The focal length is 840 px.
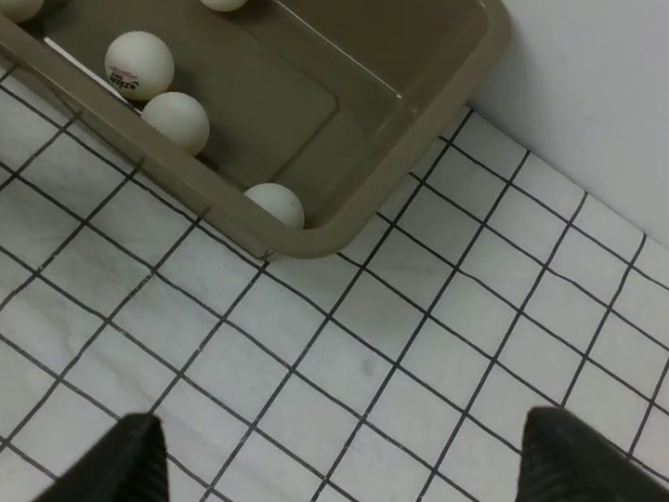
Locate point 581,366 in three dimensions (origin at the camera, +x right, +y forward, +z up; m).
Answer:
(0.155, 0.533, -0.073)

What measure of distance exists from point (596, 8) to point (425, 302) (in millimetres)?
199

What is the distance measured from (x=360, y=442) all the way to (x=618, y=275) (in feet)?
0.725

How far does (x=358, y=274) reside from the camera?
516mm

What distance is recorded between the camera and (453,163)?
573 millimetres

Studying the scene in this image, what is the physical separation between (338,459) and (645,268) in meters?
0.260

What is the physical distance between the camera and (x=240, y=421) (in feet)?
1.500

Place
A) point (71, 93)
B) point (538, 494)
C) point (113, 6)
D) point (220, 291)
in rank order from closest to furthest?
point (538, 494) < point (71, 93) < point (220, 291) < point (113, 6)

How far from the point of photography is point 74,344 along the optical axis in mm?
449

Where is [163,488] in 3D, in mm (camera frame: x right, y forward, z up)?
(-23, 112, -32)

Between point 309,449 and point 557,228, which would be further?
point 557,228

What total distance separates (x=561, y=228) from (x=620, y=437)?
142 mm

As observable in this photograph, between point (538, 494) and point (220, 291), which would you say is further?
point (220, 291)

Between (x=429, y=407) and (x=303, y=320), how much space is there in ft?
0.294

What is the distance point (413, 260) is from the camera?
1.744 ft

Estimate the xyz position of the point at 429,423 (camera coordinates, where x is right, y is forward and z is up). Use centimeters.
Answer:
(5.5, 48.8, -10.0)

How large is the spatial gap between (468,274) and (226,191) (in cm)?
19.4

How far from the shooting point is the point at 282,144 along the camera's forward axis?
534 mm

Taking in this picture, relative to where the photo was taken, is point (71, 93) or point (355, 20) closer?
point (71, 93)

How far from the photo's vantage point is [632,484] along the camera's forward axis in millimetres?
94

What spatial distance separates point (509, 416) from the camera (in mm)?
505

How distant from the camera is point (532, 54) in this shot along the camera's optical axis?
539 millimetres

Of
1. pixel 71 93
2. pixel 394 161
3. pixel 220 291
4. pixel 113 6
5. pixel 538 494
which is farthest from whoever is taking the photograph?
pixel 113 6
